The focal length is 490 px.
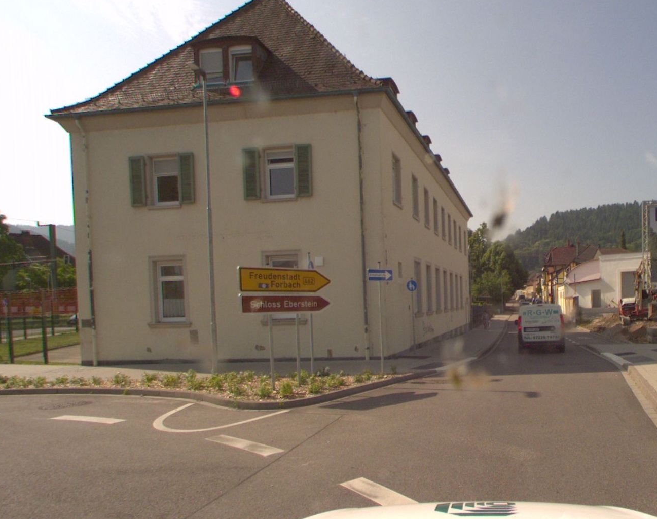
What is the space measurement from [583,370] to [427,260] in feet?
40.9

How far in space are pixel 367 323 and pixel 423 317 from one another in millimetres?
5661

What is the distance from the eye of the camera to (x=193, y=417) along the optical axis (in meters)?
8.50

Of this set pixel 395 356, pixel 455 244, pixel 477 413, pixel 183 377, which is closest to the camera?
pixel 477 413

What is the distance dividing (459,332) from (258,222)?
18093 mm

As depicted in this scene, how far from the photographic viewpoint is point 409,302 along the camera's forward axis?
19.0 metres

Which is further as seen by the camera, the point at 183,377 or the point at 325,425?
the point at 183,377

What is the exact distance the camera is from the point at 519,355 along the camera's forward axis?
16.2 meters

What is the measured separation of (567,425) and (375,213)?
11596mm

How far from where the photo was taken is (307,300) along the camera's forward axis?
1083 centimetres

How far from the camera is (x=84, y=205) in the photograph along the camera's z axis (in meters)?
20.6

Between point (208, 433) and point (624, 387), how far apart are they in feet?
22.6

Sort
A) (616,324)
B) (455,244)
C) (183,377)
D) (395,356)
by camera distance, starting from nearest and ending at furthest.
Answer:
(183,377), (395,356), (616,324), (455,244)

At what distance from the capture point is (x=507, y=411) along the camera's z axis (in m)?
6.68

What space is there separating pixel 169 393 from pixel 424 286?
42.7 feet

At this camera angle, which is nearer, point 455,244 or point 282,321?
point 282,321

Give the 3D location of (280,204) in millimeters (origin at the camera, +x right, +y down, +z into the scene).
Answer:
(-1372, -1777, 17813)

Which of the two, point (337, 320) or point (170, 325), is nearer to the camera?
point (337, 320)

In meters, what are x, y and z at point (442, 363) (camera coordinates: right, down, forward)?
(3.48, 3.12, 14.60)

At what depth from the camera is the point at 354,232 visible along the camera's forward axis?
1673cm

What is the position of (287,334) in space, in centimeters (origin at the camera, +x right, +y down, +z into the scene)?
(-124, 253, 1747)

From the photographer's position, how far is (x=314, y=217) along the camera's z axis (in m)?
17.3

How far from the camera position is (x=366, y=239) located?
652 inches
